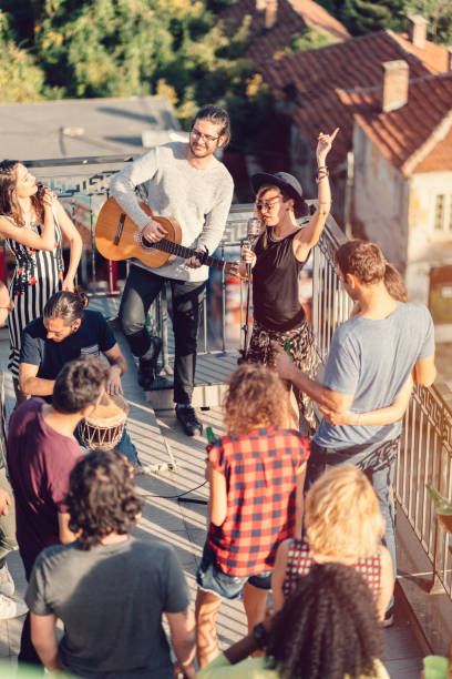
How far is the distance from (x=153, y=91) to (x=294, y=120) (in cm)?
741

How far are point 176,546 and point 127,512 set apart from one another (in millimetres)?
2233

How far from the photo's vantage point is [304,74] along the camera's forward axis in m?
37.4

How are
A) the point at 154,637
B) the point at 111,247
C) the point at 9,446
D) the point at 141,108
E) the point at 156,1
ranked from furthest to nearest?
the point at 156,1
the point at 141,108
the point at 111,247
the point at 9,446
the point at 154,637

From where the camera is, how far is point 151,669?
319cm

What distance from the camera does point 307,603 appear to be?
8.46ft

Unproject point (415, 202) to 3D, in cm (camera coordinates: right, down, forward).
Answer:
(644, -464, 3091)

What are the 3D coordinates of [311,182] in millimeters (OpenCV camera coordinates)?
(3511, -6411, 37281)

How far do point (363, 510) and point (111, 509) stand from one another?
2.72 ft

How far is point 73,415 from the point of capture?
11.8 ft

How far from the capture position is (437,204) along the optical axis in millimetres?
31359

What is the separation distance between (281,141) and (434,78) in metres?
7.01

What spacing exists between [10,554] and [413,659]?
2.25 meters

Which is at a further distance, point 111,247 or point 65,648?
point 111,247

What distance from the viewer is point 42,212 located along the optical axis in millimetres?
5355

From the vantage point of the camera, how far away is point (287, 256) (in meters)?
5.01

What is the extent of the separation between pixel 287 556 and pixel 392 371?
125cm

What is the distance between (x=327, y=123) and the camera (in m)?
35.2

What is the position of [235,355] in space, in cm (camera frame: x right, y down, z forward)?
(7, 12, 700)

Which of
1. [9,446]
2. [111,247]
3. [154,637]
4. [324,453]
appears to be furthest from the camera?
[111,247]

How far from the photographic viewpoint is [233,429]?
355 cm

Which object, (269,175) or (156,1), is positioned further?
(156,1)
